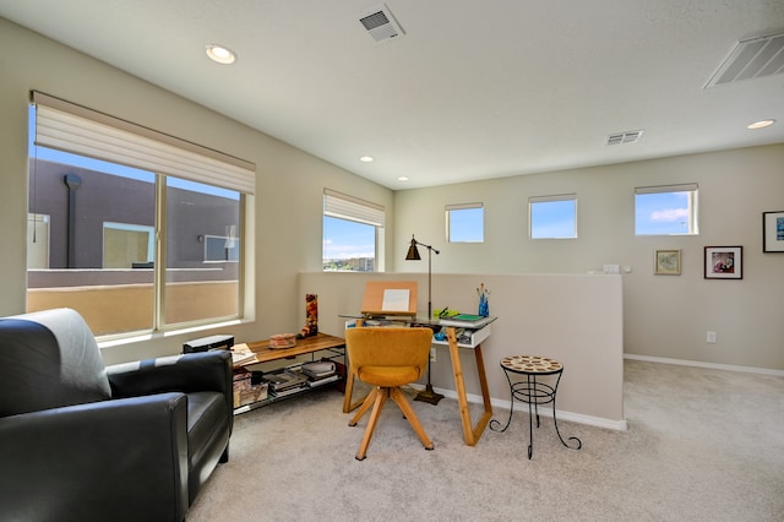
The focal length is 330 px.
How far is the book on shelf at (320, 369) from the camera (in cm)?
299.6
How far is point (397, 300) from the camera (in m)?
2.80
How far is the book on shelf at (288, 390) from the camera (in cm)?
272.7
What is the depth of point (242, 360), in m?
2.50
